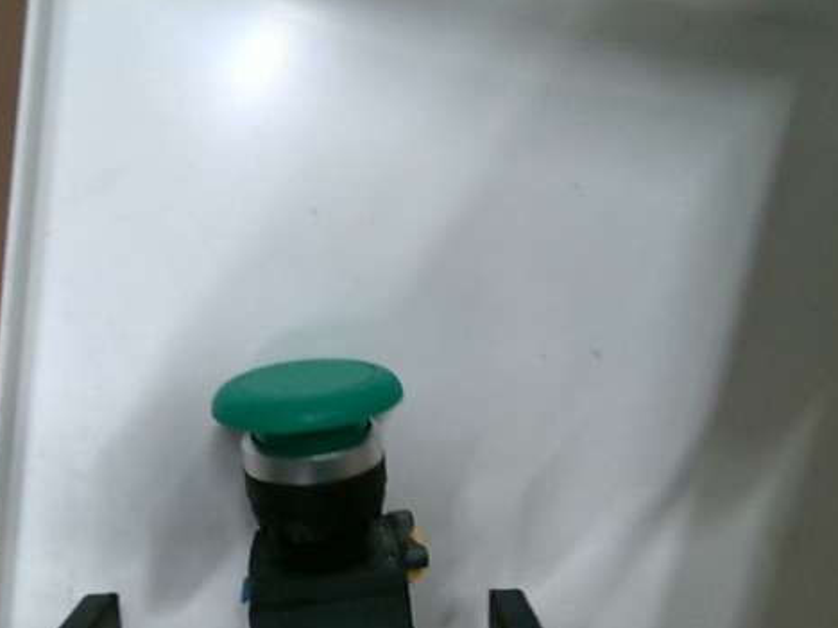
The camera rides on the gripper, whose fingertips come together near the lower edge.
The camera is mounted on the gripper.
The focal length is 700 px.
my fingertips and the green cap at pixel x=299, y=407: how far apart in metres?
approximately 0.052 meters
